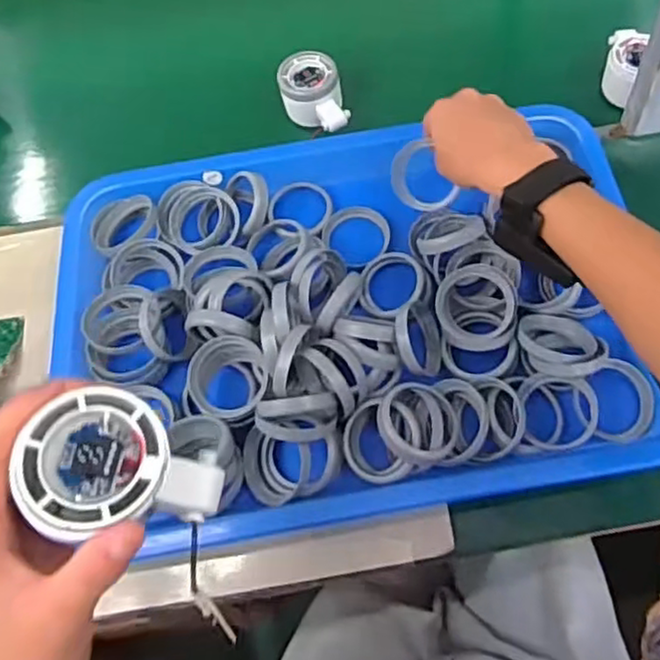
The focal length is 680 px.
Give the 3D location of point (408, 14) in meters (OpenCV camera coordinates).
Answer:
(0.120, -0.483, 0.981)

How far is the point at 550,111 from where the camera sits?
60.1 cm

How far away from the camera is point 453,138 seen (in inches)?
18.73

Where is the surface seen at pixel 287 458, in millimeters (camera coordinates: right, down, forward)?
(-30, 93, 530)

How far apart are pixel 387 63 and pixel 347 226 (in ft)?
1.807

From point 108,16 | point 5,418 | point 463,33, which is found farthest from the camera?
point 463,33

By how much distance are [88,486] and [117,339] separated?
0.312 metres

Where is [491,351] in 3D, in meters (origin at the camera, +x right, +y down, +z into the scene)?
(0.127, 0.015, 0.527)

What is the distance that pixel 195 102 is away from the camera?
1.016 metres

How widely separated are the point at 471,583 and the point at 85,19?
0.811 m

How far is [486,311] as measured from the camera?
537mm

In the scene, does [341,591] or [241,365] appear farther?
[341,591]

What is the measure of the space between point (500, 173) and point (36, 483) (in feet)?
1.076

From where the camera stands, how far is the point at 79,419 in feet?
0.968

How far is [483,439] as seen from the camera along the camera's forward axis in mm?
494

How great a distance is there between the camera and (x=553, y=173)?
0.416m

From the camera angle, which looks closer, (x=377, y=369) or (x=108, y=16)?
(x=377, y=369)

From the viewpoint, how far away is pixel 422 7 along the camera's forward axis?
3.191 ft

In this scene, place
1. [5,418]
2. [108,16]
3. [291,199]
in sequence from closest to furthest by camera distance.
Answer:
1. [5,418]
2. [291,199]
3. [108,16]

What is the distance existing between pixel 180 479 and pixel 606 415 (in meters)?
0.340

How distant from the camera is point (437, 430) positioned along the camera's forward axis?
0.482 m

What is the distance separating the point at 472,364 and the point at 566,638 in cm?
22.7
